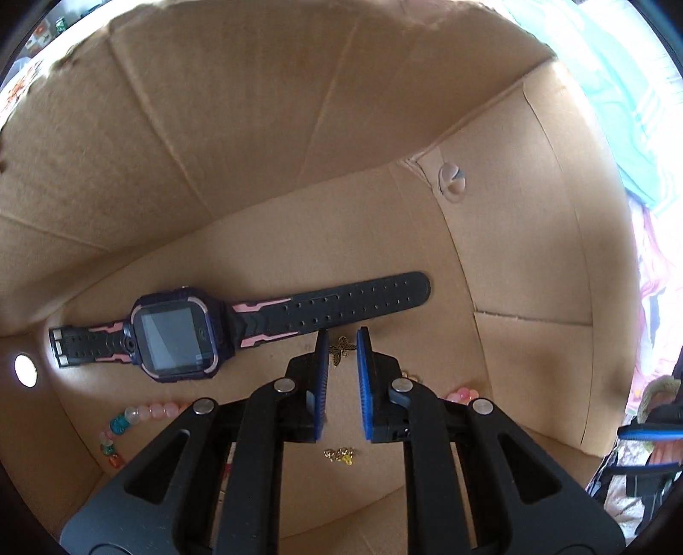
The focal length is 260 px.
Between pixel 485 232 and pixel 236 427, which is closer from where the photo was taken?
pixel 236 427

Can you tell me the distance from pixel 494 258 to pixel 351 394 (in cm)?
11.4

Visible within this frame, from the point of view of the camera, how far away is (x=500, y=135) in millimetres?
101

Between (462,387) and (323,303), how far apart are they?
0.110m

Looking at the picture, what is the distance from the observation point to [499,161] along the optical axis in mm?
110

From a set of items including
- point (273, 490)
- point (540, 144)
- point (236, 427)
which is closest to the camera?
point (273, 490)

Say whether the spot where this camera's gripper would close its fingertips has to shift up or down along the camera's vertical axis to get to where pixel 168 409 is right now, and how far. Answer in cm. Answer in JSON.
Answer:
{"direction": "down", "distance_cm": 3.6}

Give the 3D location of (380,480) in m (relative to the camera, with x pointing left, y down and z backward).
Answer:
(-0.024, 0.135, -0.129)

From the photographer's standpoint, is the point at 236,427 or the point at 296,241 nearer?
the point at 236,427

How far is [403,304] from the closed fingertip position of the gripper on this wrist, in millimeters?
36

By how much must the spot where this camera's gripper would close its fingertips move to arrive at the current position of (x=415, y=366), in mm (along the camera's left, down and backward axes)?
(-41, 18, -6)

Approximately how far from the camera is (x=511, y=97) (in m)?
0.083

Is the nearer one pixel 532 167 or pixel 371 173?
pixel 532 167

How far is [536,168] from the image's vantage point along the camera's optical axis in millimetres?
92

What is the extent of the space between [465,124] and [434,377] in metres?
0.147

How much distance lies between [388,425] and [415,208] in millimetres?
115

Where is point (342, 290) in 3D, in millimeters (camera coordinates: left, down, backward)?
(0, 9, -125)

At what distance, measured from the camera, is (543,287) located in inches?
4.42

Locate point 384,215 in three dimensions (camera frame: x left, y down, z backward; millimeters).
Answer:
(-22, -29, -135)

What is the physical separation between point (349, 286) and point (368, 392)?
6.0 cm

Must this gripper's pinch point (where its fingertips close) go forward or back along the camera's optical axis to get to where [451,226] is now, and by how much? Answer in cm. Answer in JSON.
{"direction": "forward", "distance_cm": 2.1}

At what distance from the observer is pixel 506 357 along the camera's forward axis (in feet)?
0.503

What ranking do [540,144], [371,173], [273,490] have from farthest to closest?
[371,173] → [540,144] → [273,490]

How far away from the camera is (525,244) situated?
116 millimetres

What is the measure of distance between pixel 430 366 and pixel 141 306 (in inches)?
6.08

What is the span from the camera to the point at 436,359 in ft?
0.463

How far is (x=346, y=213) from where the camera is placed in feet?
0.423
